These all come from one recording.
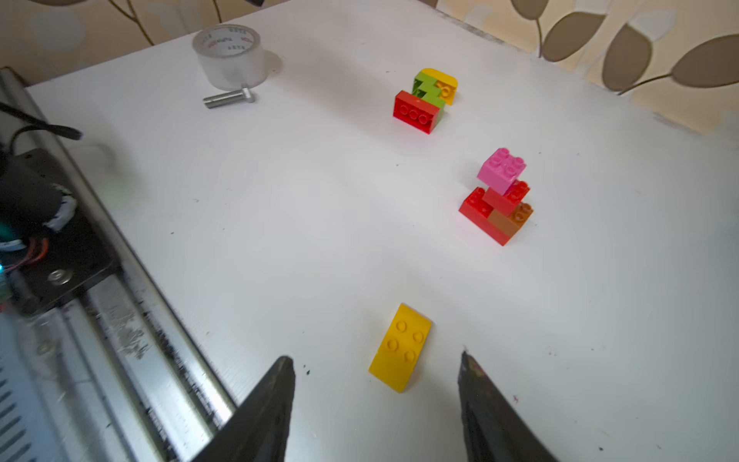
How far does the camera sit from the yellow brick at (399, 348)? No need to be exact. roughly 22 centimetres
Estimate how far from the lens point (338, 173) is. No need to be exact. roughly 34 centimetres
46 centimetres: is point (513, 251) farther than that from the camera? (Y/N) N
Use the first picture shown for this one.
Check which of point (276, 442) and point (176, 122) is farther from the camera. point (176, 122)
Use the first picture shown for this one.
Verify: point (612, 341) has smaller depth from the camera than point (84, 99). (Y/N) Y
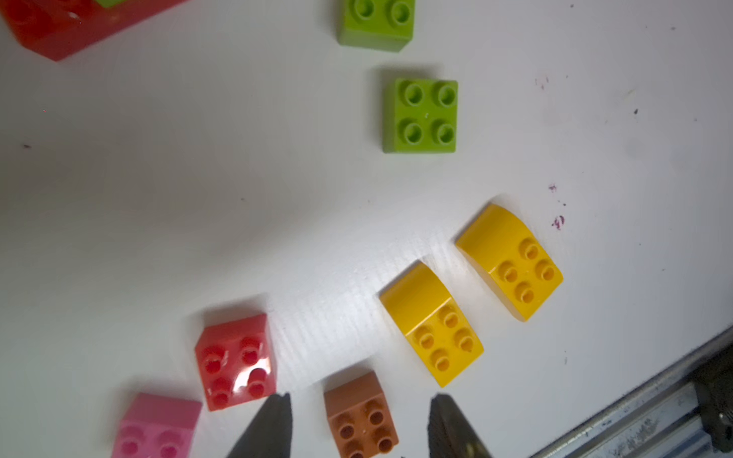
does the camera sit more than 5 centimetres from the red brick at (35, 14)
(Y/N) Y
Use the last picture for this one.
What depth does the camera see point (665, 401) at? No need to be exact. roughly 25 centimetres
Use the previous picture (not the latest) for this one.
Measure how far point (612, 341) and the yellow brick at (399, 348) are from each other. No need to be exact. roughly 21 centimetres
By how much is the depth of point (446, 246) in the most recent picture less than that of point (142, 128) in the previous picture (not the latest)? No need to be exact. 16 centimetres
